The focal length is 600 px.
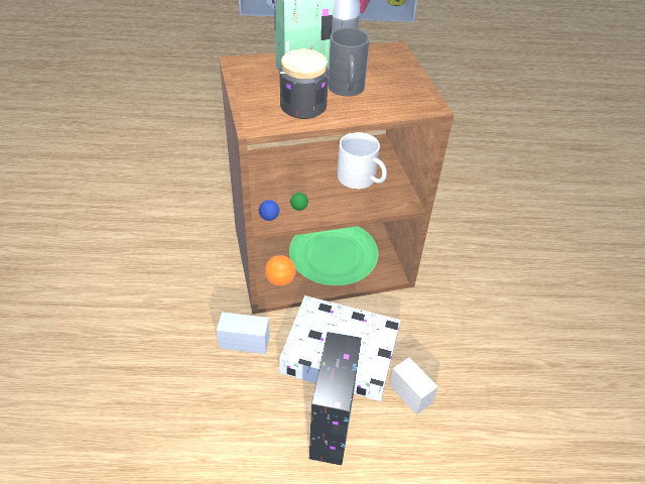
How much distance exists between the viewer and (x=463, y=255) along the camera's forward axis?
154.7cm

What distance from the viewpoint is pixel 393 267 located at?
1.491 m

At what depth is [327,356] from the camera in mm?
1069

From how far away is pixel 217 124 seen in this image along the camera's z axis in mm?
1902

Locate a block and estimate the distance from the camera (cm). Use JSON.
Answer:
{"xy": [412, 385], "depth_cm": 120.4}

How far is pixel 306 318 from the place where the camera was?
131.9 cm

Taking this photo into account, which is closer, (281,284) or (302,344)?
(302,344)

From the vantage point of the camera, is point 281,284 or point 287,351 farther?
point 281,284

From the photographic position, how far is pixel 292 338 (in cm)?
128.1

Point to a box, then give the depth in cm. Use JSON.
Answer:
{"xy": [334, 397], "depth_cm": 101.4}

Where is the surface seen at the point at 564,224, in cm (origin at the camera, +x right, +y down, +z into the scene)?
(66.3, -4.8, 164.2)

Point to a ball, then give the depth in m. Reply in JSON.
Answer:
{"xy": [298, 201], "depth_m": 1.241}

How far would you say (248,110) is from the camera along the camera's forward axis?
109.5cm

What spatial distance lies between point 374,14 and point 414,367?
5.581 ft

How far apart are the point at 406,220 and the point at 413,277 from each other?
5.59 inches

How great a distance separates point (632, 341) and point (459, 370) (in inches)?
16.69

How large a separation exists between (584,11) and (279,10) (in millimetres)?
1971

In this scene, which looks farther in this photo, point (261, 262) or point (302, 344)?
point (261, 262)

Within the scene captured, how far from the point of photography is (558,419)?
4.058 ft

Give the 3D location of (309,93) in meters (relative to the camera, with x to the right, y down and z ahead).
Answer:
(-0.022, -0.257, 1.039)
